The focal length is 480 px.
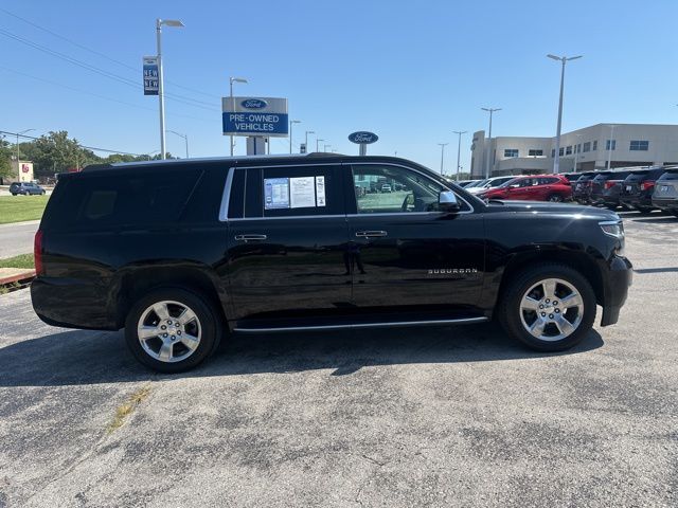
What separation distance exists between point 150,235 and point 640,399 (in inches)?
161

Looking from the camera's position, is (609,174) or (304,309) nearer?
(304,309)

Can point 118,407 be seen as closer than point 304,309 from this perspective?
Yes

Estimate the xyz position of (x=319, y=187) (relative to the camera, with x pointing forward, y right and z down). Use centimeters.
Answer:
(438, -18, -60)

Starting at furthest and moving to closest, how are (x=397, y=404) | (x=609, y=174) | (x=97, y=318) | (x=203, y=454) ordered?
(x=609, y=174)
(x=97, y=318)
(x=397, y=404)
(x=203, y=454)

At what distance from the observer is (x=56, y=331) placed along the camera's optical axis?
563 centimetres

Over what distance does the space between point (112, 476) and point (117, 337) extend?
2852mm

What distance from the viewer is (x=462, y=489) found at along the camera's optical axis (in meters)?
2.62

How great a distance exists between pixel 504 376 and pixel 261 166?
2786 mm

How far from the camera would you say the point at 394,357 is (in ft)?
14.8

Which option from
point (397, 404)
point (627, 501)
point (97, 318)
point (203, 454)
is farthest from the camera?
point (97, 318)

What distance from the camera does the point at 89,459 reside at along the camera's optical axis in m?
3.02

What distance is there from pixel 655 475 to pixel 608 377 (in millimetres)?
1384

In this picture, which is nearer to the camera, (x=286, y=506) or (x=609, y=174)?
(x=286, y=506)

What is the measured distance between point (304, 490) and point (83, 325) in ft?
8.98

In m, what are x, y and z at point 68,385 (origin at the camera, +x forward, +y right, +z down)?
(4.12, -2.31, 1.12)

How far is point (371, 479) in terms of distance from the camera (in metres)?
2.73

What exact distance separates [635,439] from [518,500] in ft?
3.48

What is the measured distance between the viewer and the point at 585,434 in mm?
3117

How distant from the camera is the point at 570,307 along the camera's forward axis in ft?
14.7

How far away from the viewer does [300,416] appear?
3.47m

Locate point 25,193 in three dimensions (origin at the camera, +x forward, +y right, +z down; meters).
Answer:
(54.69, -35.41, -6.89)

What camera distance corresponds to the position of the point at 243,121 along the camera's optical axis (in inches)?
992
